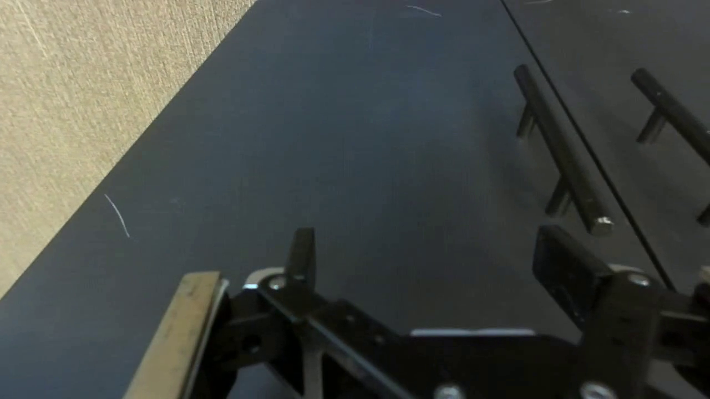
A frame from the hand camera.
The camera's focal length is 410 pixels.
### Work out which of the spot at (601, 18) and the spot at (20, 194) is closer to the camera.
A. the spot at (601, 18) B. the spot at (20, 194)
A

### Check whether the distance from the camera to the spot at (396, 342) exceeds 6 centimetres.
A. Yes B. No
A

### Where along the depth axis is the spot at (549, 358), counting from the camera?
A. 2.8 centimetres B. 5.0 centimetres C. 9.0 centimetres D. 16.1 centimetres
C

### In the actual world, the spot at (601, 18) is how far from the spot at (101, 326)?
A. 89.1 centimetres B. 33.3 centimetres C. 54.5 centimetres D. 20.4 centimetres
C

